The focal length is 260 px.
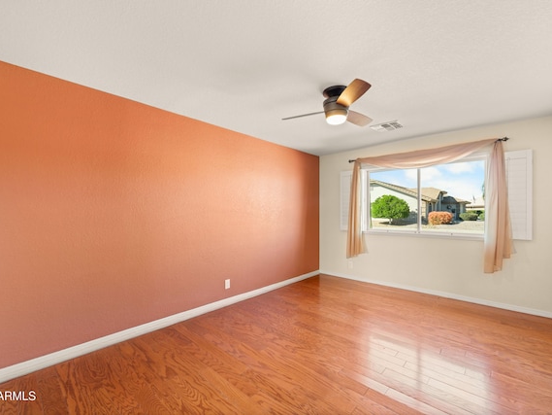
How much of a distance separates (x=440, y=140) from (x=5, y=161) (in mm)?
4819

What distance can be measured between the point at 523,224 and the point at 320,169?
10.2 feet

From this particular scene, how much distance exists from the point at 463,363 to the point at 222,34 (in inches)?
123

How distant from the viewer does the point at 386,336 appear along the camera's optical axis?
266cm

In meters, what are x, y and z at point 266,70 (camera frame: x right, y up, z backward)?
(-0.08, 1.09, -2.10)

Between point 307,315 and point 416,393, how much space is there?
148 cm

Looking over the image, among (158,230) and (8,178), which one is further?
(158,230)

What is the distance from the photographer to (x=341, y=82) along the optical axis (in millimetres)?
2267

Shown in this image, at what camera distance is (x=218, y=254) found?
3482mm

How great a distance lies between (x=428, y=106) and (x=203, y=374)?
3.33 metres

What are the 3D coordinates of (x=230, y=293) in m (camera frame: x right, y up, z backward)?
(-0.63, -1.18, -3.61)

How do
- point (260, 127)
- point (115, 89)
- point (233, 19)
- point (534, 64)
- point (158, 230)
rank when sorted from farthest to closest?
point (260, 127)
point (158, 230)
point (115, 89)
point (534, 64)
point (233, 19)

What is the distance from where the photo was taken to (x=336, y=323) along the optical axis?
2989 mm

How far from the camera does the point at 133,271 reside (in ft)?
8.79

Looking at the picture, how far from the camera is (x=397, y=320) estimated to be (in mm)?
3050

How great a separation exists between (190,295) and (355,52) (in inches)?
117

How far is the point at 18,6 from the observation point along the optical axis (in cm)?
146

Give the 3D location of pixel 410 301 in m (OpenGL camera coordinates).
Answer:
(1.86, -1.30, -3.62)

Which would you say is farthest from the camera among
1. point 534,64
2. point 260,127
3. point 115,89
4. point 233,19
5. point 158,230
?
point 260,127

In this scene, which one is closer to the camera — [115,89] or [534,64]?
[534,64]

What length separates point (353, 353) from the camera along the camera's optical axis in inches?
93.1

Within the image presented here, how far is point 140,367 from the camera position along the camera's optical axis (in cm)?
215

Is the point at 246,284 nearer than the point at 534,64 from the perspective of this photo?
No
